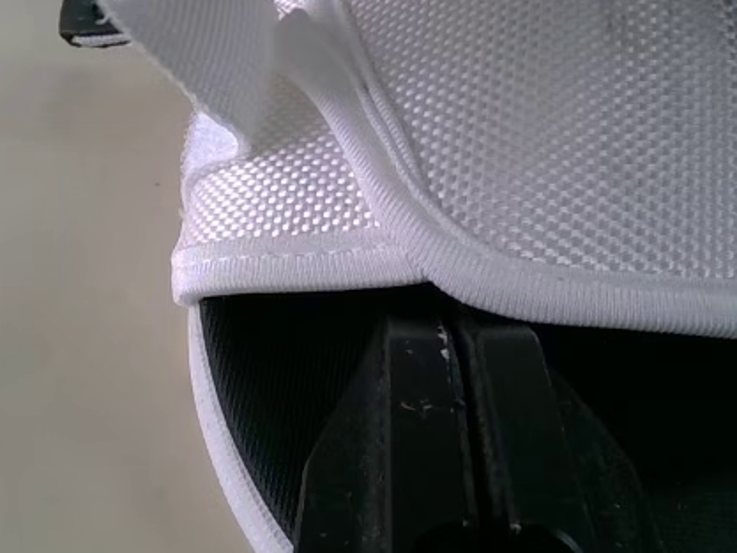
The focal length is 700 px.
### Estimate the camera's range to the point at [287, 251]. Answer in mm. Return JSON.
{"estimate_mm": 94}

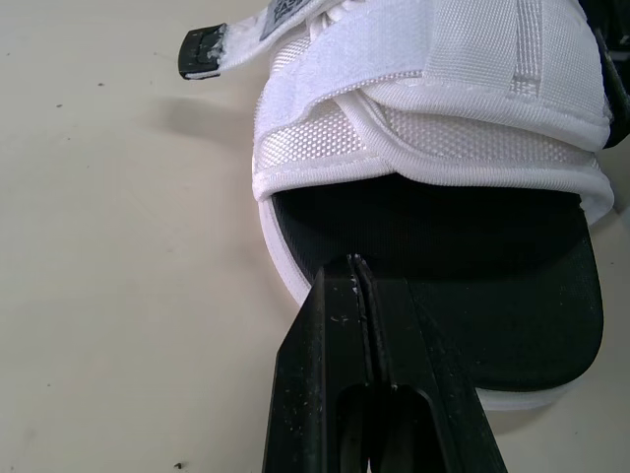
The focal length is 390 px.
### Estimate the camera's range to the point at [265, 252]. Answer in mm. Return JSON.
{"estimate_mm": 116}

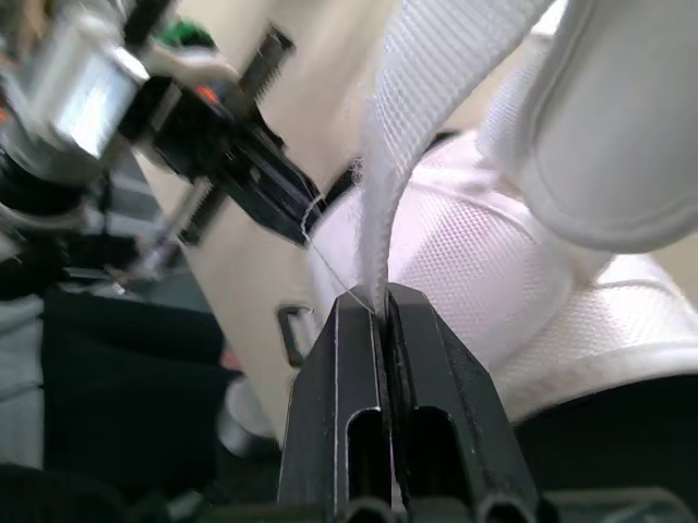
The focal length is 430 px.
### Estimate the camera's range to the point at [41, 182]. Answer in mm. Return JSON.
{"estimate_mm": 246}

